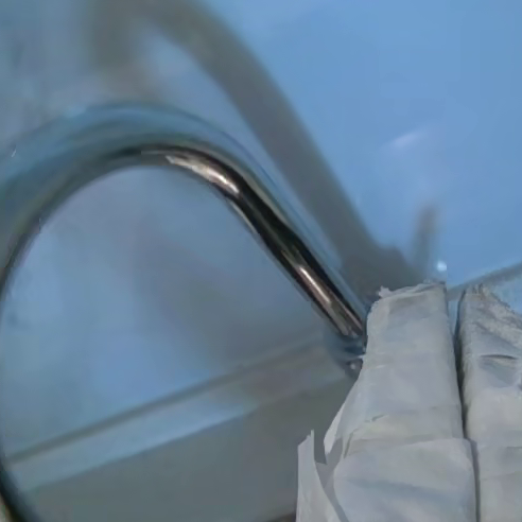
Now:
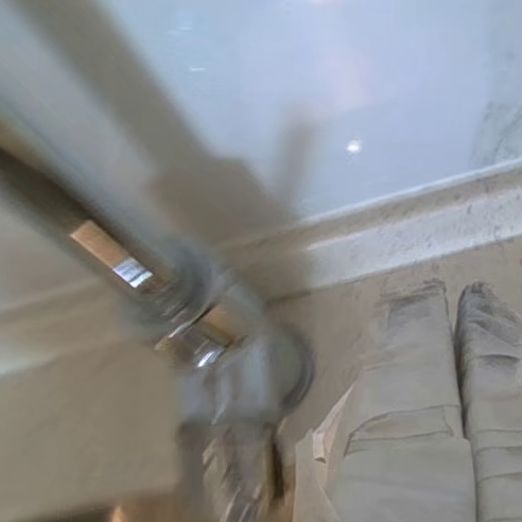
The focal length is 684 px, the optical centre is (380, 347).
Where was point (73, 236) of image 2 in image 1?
[314, 291]
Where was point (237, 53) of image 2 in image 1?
[397, 180]
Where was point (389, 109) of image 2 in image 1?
[493, 206]
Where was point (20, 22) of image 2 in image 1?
[277, 175]
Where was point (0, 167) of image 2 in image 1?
[284, 250]
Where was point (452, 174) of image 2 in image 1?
out of view
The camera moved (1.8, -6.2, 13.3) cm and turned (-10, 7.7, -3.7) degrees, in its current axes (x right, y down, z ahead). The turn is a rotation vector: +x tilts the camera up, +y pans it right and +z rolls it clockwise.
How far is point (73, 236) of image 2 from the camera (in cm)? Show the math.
Same point in image 1: (314, 291)
Lens distortion: small
With the camera's turn undone = (314, 291) rotated by (10, -7.7, 3.7) degrees = (224, 157)
Parallax in x = 224 - 73 = 151 px
Pixels from centre = 224 - 380 = -156 px
Depth = (focal length * move right - pixels from centre * move ahead) / parallax = (684 * 1.8 - (-156) * 13.3) / 151 = (1231.2 - (-2074.8)) / 151 = 3306 / 151 = 21.9 cm
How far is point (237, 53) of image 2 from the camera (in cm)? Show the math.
Same point in image 1: (397, 180)
Lens distortion: small
With the camera's turn undone = (397, 180) rotated by (10, -7.7, 3.7) degrees = (318, 44)
Parallax in x = 318 - 237 = 81 px
Pixels from centre = 318 - 380 = -62 px
Depth = (focal length * move right - pixels from centre * move ahead) / parallax = (684 * 1.8 - (-62) * 13.3) / 81 = (1231.2 - (-824.6)) / 81 = 2055.8 / 81 = 25.4 cm
